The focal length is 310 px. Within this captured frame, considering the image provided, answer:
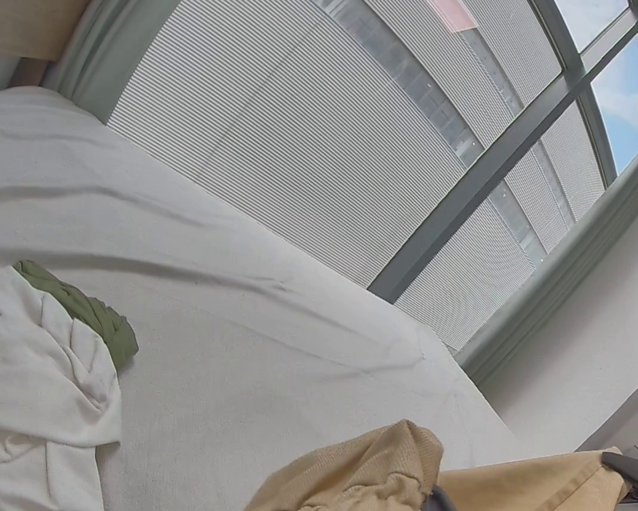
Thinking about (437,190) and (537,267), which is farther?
(537,267)

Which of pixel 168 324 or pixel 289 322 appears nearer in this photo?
pixel 168 324

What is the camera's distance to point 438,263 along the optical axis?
147.4 centimetres

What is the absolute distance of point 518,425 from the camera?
145.2cm

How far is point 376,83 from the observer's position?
1163 mm

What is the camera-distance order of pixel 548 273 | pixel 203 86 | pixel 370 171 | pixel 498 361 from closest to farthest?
1. pixel 203 86
2. pixel 370 171
3. pixel 548 273
4. pixel 498 361

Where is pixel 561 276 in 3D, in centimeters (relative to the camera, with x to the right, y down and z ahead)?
(146.9, 6.4, 153.0)

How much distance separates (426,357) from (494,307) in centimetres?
91.5

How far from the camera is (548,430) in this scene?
1308mm

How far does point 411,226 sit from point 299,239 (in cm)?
53.5

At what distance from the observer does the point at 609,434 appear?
1237 millimetres

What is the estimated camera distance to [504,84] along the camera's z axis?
49.17 inches

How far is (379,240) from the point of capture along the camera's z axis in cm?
145.1

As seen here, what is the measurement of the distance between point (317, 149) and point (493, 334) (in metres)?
1.389

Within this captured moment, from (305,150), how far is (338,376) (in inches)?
35.96

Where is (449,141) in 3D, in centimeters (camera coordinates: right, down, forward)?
(56.3, -54.3, 132.5)

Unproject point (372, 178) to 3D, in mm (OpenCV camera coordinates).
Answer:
(218, -332, 1322)

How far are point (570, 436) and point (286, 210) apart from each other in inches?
77.99

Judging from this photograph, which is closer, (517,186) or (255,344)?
(255,344)

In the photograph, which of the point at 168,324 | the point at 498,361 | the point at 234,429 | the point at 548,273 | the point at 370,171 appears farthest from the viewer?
the point at 498,361

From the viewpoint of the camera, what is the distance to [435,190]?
55.48 inches

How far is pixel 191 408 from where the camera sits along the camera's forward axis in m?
0.315

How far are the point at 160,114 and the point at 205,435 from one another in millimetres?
1081
